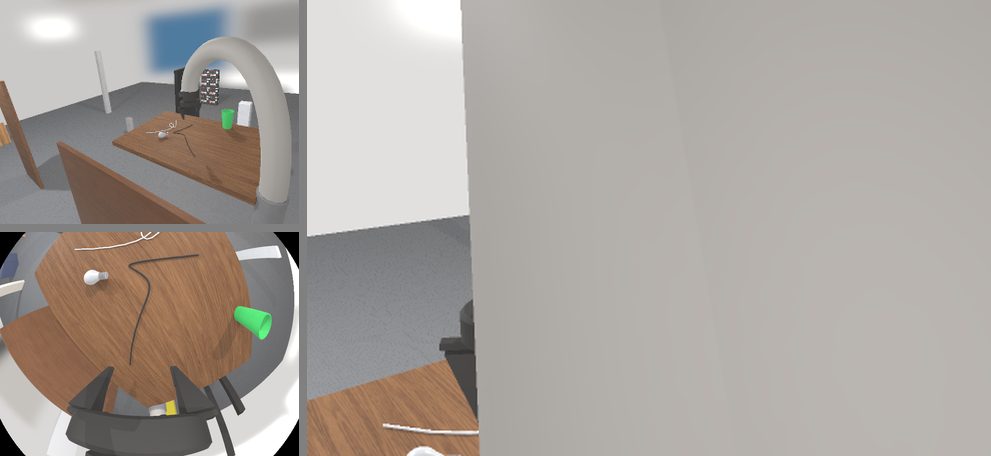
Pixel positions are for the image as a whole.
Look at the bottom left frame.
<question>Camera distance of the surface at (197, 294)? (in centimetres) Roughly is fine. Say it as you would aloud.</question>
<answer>twenty-one centimetres</answer>
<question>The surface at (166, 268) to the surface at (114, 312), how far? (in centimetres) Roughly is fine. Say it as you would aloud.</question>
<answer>fifteen centimetres</answer>
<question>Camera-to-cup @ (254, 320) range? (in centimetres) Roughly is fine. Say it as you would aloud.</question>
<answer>fifteen centimetres</answer>
